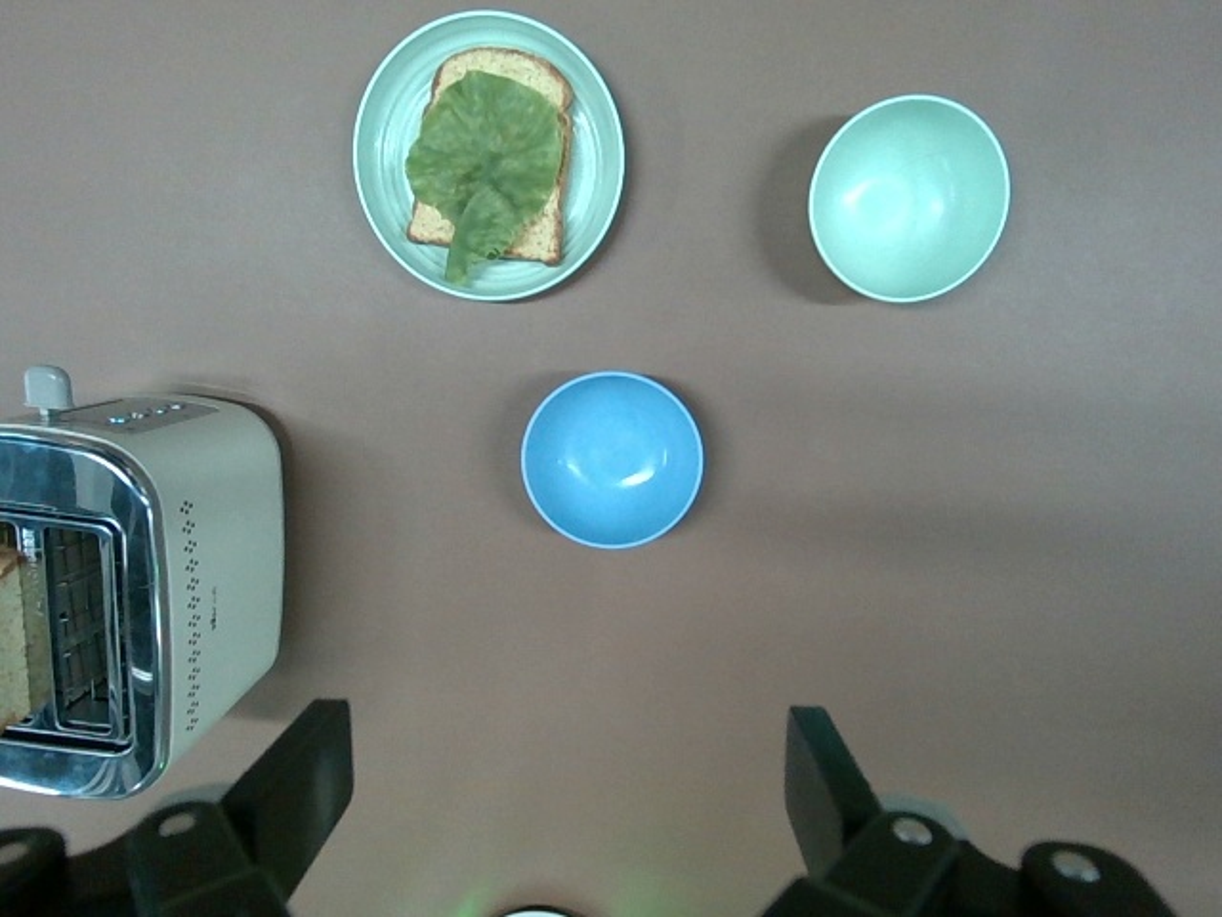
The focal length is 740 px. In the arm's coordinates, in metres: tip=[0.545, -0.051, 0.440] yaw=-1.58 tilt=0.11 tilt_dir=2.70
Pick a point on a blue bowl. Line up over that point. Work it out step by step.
Blue bowl: at (613, 449)
Going straight down, the gripper lands at: (628, 444)
Gap right in the picture ≈ -0.012 m
Gap up in the picture ≈ -0.005 m
Picture right, in the arm's axes = (cos(yaw), sin(yaw)) = (cos(-1.58), sin(-1.58)) = (-0.009, -1.000)
Picture up, in the arm's axes = (-sin(yaw), cos(yaw)) = (1.000, -0.009)
Move = gap right * picture right + gap up * picture up = -0.012 * (-0.009, -1.000) + (-0.005) * (1.000, -0.009) = (-0.005, 0.012) m
New position = tip + move = (0.545, -0.051) + (-0.005, 0.012) = (0.540, -0.039) m
Distance to move = sqrt((-0.005)^2 + 0.012^2) = 0.013 m
Lined up to begin with (within 0.02 m)? 0.013 < 0.02, so yes
